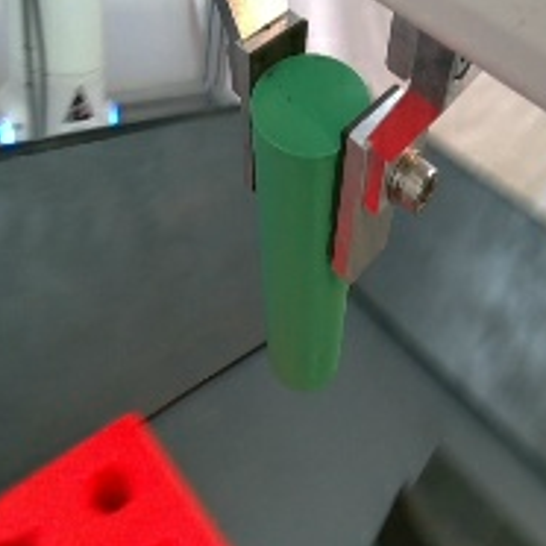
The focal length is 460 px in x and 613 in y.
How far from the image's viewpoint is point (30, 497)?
330 millimetres

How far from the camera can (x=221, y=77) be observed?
3.545ft

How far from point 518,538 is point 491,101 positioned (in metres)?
0.47

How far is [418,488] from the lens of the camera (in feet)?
1.51

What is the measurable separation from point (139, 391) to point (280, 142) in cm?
37.1

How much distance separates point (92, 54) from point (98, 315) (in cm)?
28.1

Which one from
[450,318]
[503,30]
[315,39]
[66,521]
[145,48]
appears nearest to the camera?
[503,30]

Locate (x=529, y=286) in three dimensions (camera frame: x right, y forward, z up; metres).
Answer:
(0.326, 0.573, -0.013)

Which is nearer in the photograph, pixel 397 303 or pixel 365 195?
pixel 365 195

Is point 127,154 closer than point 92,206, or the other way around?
point 92,206

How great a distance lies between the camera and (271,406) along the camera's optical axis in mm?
500

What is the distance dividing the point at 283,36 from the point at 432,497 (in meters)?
0.42

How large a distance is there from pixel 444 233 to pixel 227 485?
396 millimetres

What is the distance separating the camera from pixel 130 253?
45.3cm

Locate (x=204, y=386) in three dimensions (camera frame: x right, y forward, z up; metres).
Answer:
(-0.075, 0.498, -0.092)

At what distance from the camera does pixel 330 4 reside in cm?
84.0

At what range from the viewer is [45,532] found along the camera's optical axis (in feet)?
1.04

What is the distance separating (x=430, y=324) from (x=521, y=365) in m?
0.11

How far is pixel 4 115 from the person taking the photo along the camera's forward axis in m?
0.60

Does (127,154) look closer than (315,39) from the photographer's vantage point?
Yes

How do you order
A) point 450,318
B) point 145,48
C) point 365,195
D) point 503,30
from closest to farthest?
point 503,30, point 365,195, point 450,318, point 145,48

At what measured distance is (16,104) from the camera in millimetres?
566

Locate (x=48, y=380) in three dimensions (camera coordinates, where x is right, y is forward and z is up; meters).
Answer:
(-0.194, 0.395, -0.070)
